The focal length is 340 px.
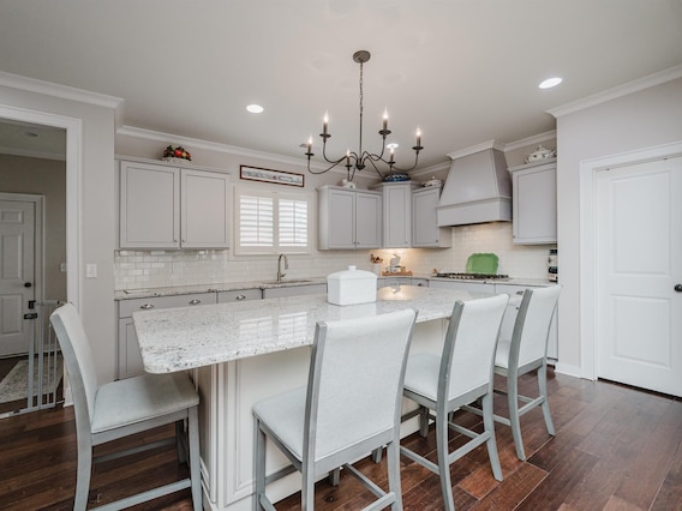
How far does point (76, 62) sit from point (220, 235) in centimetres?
200

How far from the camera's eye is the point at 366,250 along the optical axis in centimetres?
573

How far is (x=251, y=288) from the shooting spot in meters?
3.85

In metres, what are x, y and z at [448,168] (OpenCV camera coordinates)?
(1.60, -1.31, 5.15)

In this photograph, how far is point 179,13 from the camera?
1.95 meters

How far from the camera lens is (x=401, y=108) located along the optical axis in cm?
326

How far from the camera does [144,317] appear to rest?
5.55 ft

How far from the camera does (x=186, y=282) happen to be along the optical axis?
13.1ft

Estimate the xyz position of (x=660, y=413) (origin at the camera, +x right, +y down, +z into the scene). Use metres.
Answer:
(2.39, 1.18, 2.62)

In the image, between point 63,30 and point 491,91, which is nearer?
point 63,30

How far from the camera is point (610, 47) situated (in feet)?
7.92

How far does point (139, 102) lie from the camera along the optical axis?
3.03 meters

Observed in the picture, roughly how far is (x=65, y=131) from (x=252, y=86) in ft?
5.52

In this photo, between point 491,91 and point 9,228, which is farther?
point 9,228

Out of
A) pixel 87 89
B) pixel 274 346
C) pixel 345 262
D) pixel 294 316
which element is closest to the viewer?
pixel 274 346

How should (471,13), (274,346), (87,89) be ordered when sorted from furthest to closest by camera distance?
(87,89) → (471,13) → (274,346)

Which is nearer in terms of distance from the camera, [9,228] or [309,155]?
[309,155]

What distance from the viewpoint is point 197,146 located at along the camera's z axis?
13.4 ft

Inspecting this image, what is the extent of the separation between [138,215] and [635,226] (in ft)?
15.4

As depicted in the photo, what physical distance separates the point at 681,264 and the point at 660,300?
34cm

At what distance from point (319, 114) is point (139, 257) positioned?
252 cm

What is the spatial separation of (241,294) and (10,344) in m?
3.06

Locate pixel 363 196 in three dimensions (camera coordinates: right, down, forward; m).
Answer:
(0.33, -0.92, 5.24)
